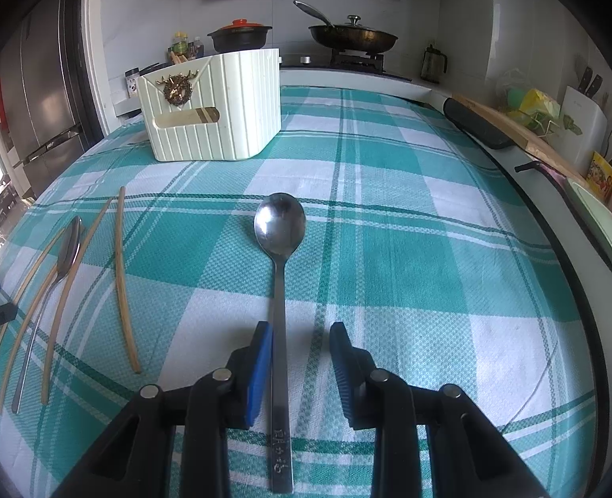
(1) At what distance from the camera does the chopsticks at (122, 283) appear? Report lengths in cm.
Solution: 13.8 cm.
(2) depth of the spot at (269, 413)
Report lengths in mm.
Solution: 94 mm.
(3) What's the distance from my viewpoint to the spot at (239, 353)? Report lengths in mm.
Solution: 87 mm.
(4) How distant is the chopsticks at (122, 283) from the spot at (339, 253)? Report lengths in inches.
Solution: 6.2 in.
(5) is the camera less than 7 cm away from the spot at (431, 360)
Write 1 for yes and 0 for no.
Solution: 0
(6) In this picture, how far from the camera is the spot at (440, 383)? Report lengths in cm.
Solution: 10.2 cm.
